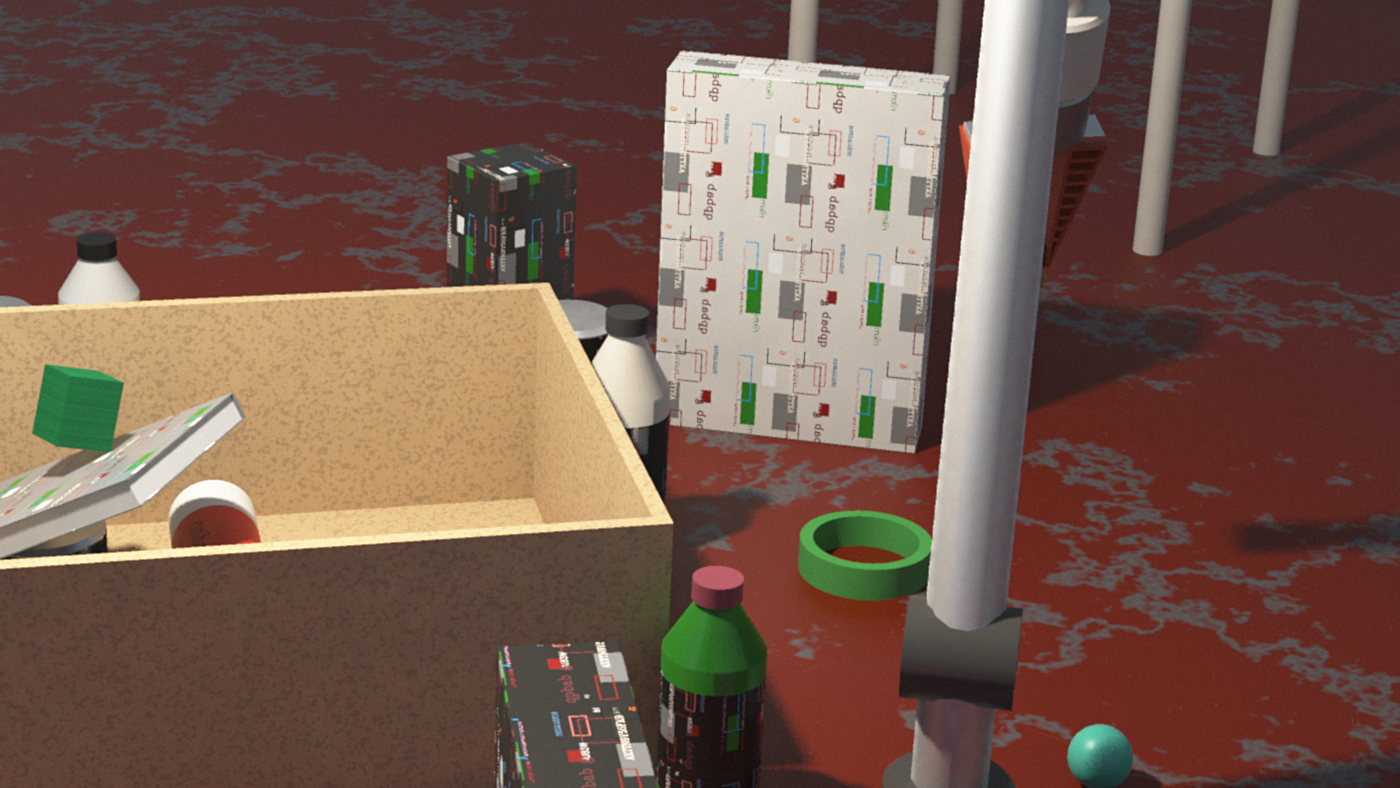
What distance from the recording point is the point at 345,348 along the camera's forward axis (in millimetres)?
1866

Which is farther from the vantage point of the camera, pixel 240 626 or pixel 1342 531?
pixel 1342 531

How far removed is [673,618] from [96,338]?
1.463 feet

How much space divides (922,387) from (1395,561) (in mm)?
386

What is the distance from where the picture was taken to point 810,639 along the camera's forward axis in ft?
5.809

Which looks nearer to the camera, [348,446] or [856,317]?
[348,446]

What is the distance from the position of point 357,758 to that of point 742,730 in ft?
0.753

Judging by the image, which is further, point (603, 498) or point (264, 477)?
point (264, 477)

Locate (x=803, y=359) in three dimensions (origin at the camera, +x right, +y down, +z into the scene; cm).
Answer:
(8.1, -2.7, 204.6)

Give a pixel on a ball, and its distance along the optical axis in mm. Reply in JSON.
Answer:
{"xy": [1100, 756], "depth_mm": 1586}

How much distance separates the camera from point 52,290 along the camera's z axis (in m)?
2.303

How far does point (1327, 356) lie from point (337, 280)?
2.886 ft

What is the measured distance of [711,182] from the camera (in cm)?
200.4

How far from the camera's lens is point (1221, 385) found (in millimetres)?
2216

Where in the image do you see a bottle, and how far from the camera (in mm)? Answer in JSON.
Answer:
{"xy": [712, 689], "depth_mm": 1513}

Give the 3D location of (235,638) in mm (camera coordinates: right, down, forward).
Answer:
(-266, 140, 1501)

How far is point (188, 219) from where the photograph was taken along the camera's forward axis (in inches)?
97.92

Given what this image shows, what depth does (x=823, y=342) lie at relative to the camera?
2.037 meters

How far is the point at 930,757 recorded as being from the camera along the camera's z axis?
152.1 cm
